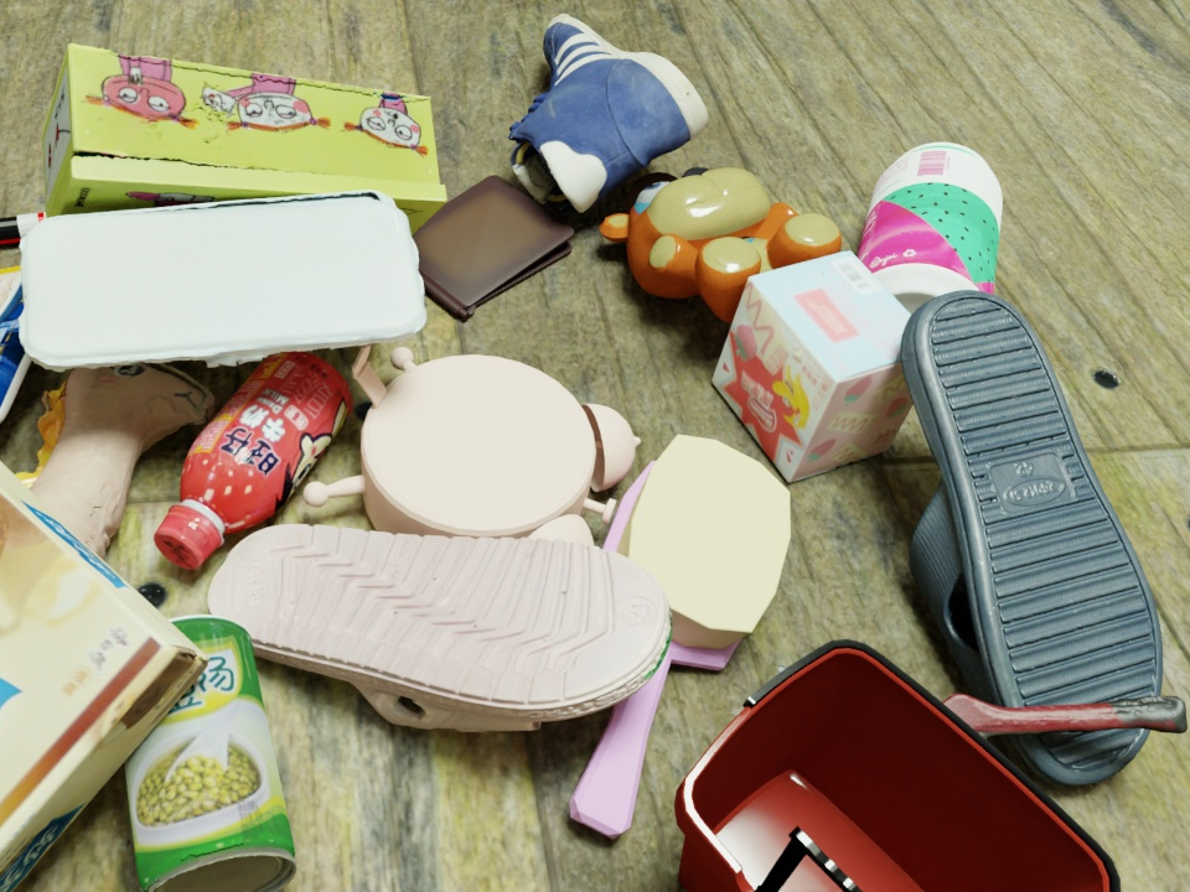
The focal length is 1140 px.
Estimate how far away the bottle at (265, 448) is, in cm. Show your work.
Edge pixels: (331, 365), (164, 557)
Physical span across the line of sight ≈ 14.1 cm
Span in the image = √((331 − 164)² + (557 − 365)²) = 254 px
Depth = focal length × physical span ÷ span in the image = 1140 × 14.1 ÷ 254 = 63.3 cm
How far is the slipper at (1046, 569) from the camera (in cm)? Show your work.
Edge pixels: (912, 313), (1115, 772)
Physical span across the line of sight ≈ 27.4 cm
Span in the image = √((1115 − 912)² + (772 − 313)²) = 502 px
Depth = focal length × physical span ÷ span in the image = 1140 × 27.4 ÷ 502 = 62.2 cm
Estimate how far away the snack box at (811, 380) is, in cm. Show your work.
Edge pixels: (814, 258), (814, 475)
Physical span across the line of sight ≈ 13.2 cm
Span in the image = 475 − 258 = 217 px
Depth = focal length × physical span ÷ span in the image = 1140 × 13.2 ÷ 217 = 69.3 cm
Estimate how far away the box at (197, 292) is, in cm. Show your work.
Edge pixels: (24, 302), (420, 271)
Physical span across the line of sight ≈ 22.3 cm
Span in the image = √((420 − 24)² + (302 − 271)²) = 397 px
Depth = focal length × physical span ÷ span in the image = 1140 × 22.3 ÷ 397 = 64.0 cm
